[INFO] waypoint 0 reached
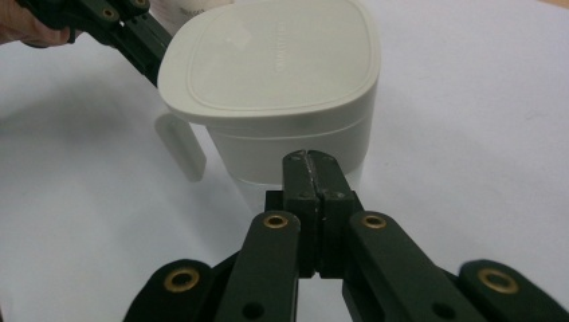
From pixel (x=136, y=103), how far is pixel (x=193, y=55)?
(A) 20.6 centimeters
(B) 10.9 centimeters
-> (A)
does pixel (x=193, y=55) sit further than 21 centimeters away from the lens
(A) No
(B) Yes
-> (A)
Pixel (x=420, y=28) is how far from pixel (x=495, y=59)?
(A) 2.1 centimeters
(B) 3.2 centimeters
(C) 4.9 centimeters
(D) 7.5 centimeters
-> (D)
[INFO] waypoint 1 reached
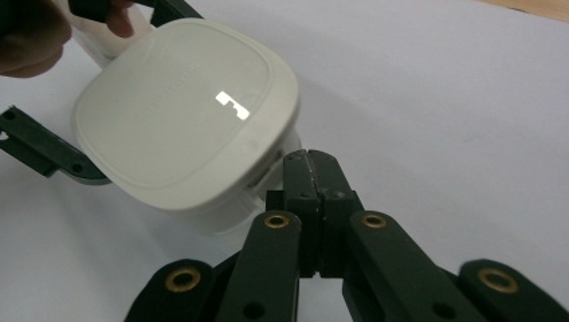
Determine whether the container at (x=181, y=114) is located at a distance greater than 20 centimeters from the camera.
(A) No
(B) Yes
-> (A)
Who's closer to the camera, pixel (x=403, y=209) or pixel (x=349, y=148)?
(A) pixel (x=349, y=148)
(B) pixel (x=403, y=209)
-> (B)
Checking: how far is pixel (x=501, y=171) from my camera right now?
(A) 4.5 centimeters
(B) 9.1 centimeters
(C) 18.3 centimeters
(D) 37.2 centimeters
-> (C)
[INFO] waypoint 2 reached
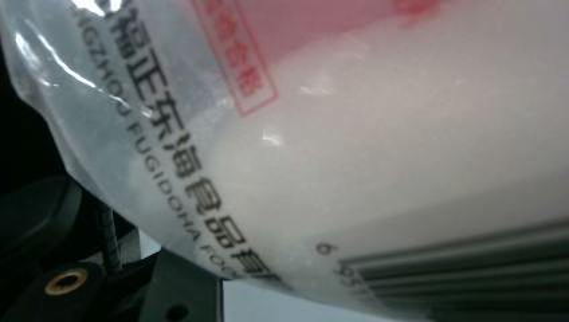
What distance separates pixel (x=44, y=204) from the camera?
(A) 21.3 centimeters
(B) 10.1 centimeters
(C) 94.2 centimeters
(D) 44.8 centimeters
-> (A)
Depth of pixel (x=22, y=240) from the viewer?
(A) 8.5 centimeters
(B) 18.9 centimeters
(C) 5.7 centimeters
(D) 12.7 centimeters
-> (B)
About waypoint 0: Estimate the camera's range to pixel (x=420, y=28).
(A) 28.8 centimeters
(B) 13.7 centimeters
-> (A)
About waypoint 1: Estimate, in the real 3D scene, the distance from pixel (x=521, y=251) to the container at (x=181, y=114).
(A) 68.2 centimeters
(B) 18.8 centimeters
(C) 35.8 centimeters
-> (B)
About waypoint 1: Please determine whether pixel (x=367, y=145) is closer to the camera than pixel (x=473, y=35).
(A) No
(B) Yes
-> (B)
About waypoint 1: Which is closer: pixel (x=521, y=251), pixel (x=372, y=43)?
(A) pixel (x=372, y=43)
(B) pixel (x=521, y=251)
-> (B)
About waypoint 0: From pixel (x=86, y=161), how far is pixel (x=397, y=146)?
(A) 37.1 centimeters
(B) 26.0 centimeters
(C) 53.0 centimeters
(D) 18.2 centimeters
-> (B)
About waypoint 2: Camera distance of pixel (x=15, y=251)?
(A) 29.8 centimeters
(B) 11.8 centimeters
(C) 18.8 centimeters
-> (C)
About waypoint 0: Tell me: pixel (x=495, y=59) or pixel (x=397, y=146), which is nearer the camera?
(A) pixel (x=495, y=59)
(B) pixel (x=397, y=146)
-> (B)
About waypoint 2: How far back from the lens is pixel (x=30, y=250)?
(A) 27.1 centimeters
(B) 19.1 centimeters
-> (B)
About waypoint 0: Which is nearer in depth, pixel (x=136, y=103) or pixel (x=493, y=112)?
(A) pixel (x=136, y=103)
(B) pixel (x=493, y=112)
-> (B)
